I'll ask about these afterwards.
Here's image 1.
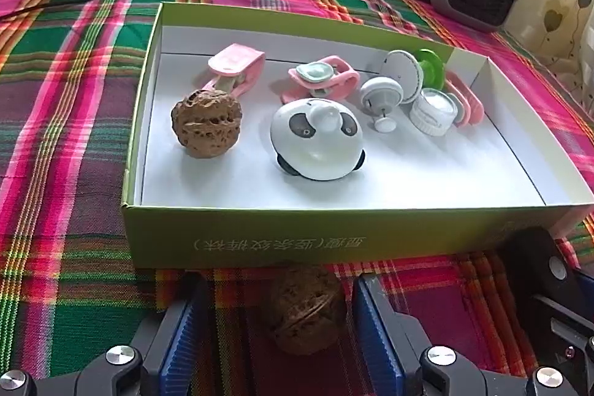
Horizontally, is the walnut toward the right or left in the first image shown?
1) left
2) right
1
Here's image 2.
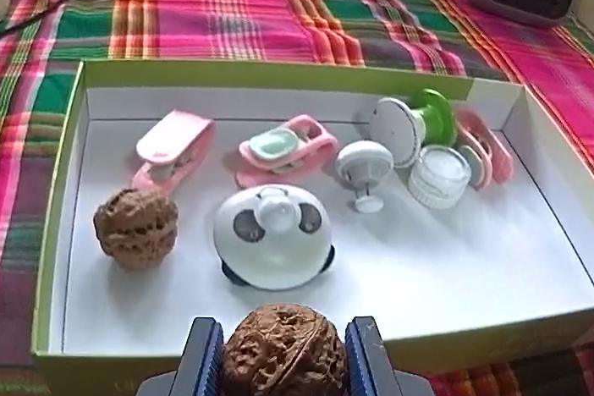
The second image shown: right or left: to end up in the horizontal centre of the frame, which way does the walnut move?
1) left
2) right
2
